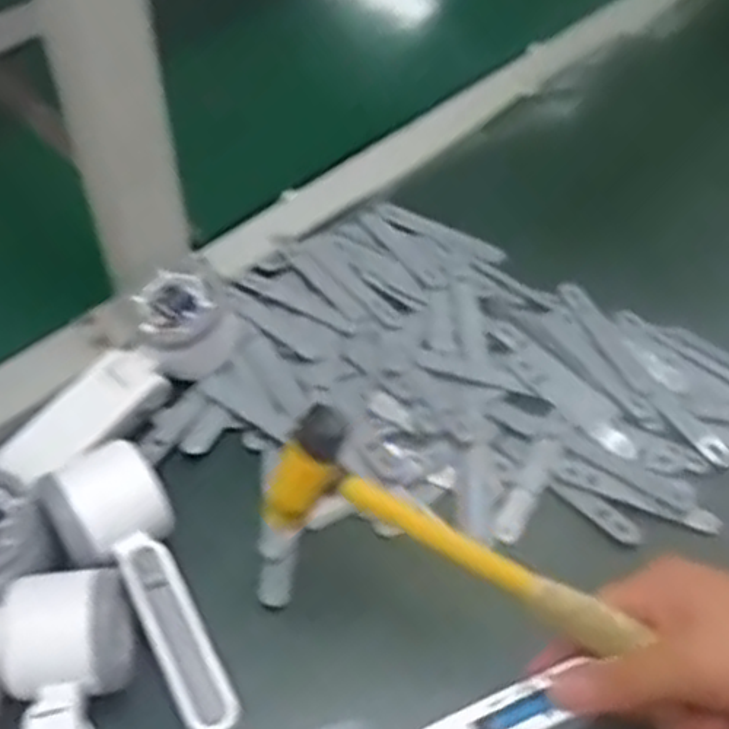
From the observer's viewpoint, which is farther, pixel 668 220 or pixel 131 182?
pixel 668 220

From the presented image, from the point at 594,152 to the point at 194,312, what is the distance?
37.0 centimetres

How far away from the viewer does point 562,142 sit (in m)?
0.784

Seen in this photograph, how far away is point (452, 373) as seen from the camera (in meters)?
0.591

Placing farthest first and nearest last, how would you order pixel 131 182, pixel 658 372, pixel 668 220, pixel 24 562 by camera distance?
pixel 668 220 > pixel 658 372 > pixel 131 182 > pixel 24 562

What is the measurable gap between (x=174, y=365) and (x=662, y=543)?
0.298m

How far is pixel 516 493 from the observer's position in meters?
0.558

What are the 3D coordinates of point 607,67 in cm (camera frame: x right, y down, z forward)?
(19.0, -23.2, 78.0)

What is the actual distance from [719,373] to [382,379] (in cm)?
21.3

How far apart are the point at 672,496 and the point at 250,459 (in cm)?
24.1

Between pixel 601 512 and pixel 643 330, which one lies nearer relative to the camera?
pixel 601 512

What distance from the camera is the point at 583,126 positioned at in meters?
0.779

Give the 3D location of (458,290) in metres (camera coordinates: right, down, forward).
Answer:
(0.061, -0.047, 0.638)

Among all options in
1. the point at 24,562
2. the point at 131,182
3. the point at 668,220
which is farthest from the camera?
the point at 668,220

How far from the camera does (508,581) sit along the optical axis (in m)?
0.449

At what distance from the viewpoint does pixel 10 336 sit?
2.816 feet

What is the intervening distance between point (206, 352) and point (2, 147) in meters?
0.338

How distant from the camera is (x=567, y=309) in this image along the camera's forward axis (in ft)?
2.092

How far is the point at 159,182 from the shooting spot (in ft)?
1.820

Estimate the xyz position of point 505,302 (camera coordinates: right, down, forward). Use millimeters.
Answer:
(91, -40, 638)

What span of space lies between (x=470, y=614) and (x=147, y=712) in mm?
168

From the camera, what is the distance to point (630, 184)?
0.771 metres

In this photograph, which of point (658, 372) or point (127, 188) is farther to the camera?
point (658, 372)
